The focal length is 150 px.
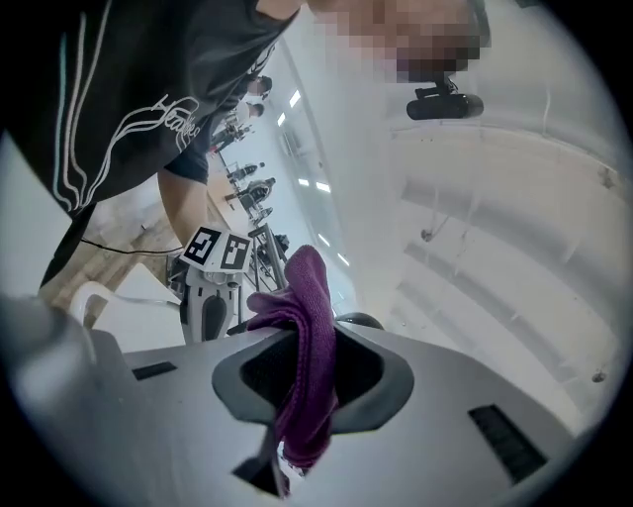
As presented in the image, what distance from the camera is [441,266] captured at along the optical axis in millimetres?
2798

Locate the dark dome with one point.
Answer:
(362, 321)

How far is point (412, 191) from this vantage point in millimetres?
2568

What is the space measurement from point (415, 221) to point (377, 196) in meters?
1.09

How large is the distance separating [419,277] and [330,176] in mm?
3482

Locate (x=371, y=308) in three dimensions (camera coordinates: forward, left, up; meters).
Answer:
(5.141, -2.026, -2.212)

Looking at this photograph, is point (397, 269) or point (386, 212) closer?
point (386, 212)

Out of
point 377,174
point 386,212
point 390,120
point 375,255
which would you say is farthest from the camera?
point 375,255

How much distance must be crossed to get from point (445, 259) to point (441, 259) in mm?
116

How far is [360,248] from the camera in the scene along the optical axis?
3.45 meters

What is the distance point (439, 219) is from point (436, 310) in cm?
283.7

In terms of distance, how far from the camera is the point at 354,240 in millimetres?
3267

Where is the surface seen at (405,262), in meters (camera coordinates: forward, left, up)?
(3.919, -2.536, -0.405)

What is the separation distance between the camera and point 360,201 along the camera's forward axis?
2.76 m

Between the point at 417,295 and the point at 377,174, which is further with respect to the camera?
the point at 417,295

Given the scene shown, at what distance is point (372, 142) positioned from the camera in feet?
7.01

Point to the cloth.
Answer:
(310, 346)

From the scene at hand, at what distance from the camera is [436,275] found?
2968 millimetres

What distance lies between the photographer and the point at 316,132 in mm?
1907
